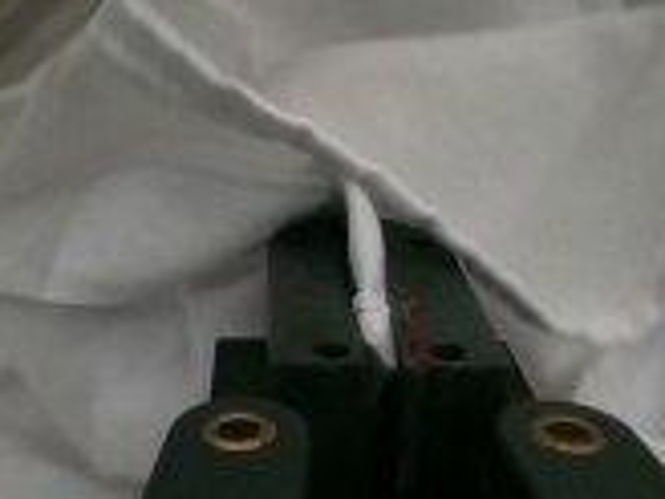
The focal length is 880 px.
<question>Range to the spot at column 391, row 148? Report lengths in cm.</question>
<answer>10.4cm</answer>
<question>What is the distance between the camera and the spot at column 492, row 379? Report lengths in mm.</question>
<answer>79mm</answer>
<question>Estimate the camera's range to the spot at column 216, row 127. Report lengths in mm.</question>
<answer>102mm</answer>
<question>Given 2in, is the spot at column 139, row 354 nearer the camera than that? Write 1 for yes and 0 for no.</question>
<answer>0</answer>
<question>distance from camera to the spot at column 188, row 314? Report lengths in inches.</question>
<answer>4.0in</answer>
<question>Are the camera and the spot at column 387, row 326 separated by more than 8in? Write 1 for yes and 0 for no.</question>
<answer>0</answer>
